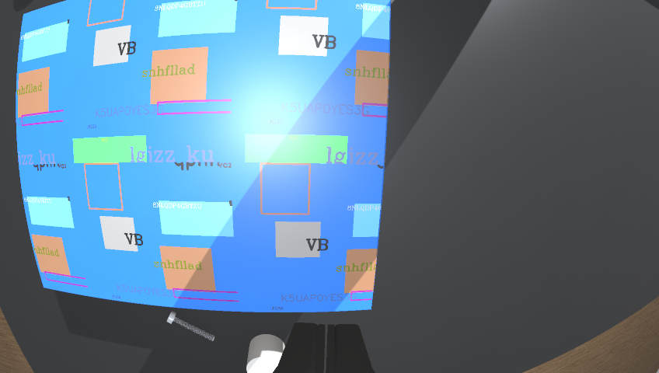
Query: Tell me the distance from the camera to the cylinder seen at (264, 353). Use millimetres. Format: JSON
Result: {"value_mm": 236}
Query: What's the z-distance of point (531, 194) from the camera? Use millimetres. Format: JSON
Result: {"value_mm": 265}
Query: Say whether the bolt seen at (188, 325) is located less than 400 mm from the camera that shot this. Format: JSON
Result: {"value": true}
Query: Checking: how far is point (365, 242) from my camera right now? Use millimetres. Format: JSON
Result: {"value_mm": 156}
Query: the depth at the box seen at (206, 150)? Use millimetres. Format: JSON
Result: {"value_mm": 137}
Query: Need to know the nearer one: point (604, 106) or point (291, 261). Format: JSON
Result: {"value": "point (291, 261)"}
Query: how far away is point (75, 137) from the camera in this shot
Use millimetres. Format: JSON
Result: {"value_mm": 126}
